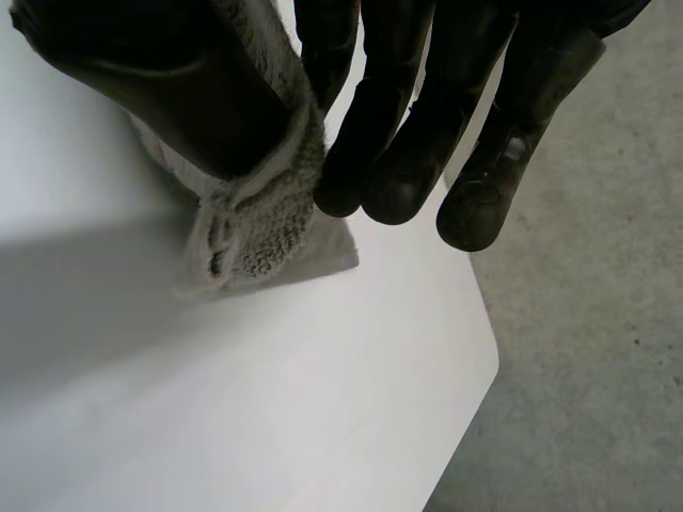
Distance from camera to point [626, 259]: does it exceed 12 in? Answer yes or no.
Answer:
yes
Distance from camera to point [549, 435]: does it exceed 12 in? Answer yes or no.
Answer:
yes
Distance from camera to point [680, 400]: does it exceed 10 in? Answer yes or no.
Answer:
yes
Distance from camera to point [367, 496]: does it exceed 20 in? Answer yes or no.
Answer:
no
